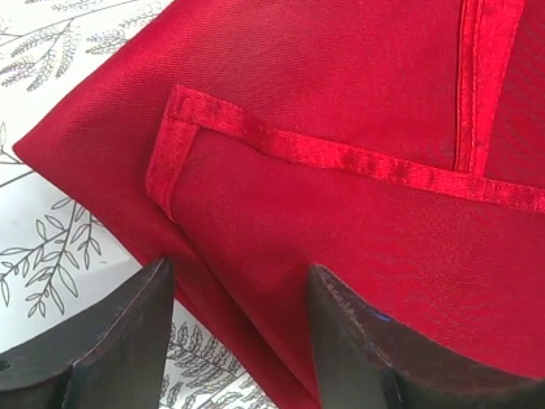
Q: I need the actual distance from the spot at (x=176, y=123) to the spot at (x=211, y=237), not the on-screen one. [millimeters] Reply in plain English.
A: In the real scene, the spot at (x=176, y=123) and the spot at (x=211, y=237) are separated by 36 millimeters, point to point.
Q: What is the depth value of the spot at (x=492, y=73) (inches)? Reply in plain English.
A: The distance from the camera to the spot at (x=492, y=73) is 7.2 inches.
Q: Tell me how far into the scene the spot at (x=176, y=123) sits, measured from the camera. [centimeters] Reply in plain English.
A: Seen from the camera, the spot at (x=176, y=123) lies at a depth of 14.6 centimeters.
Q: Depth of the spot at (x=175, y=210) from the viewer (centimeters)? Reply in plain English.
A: The camera sees the spot at (x=175, y=210) at a depth of 14.9 centimeters.
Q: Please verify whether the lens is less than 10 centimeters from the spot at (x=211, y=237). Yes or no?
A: no
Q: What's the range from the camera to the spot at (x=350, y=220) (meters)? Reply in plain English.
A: The spot at (x=350, y=220) has a depth from the camera of 0.171 meters.
